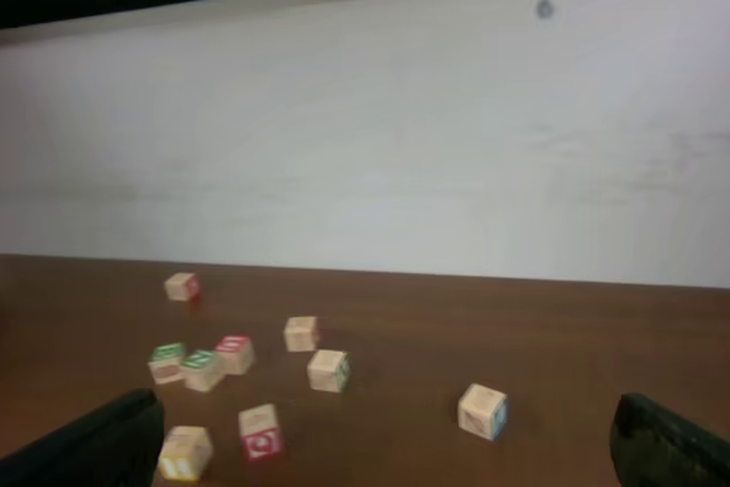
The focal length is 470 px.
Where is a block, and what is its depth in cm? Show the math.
Position in the image: (484, 401)
Endpoints: (459, 402), (505, 419)
Size in the image = √((505 - 459)² + (419 - 402)²) = 49 px
True size ≈ 4.2 cm
Distance from the camera = focal length · true size / size in the image = 470 · 4.2 / 49 = 40.3 cm
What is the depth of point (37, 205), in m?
0.851
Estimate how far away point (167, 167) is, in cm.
73.7
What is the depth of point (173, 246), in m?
0.803
